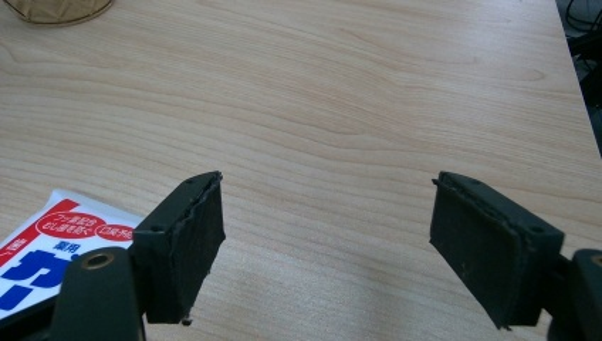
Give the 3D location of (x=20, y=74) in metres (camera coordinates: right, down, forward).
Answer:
(-0.174, -0.060, 0.191)

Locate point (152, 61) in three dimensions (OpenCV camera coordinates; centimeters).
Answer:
(-9.6, -7.1, 20.0)

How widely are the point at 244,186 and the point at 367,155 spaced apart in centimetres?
6.5

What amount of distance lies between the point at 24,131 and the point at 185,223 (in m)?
0.159

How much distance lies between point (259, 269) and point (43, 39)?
0.223 meters

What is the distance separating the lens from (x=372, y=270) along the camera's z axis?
0.423ft

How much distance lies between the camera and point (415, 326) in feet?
0.386

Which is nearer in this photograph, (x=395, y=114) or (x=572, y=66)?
(x=395, y=114)

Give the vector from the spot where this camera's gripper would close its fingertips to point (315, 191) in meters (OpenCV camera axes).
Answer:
(-0.001, 0.004, 0.037)

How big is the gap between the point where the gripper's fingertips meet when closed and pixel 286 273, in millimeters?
42

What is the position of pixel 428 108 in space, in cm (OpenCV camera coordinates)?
(7.6, -3.7, 18.3)

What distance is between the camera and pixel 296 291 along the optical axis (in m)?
0.124

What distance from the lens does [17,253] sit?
0.109 m

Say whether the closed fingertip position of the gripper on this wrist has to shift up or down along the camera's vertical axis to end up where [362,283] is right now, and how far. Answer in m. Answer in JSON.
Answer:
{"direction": "down", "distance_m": 0.040}

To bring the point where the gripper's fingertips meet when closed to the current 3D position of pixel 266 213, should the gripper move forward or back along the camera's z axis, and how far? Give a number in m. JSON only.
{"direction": "forward", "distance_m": 0.030}

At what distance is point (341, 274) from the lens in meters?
0.128

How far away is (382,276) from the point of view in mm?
128

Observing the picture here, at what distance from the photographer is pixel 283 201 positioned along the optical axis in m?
0.146

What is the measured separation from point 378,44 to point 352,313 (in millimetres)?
177

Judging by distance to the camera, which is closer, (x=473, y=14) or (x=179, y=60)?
(x=179, y=60)

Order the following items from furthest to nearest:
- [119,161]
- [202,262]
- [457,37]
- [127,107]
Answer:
1. [457,37]
2. [127,107]
3. [119,161]
4. [202,262]

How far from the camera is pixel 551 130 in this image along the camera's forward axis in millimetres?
177

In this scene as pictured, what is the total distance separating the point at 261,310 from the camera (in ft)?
0.391

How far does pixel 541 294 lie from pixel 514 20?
0.255m

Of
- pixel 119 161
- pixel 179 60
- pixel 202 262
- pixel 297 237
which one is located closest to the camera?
pixel 202 262

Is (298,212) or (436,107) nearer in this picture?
(298,212)

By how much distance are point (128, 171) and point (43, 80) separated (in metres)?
0.098
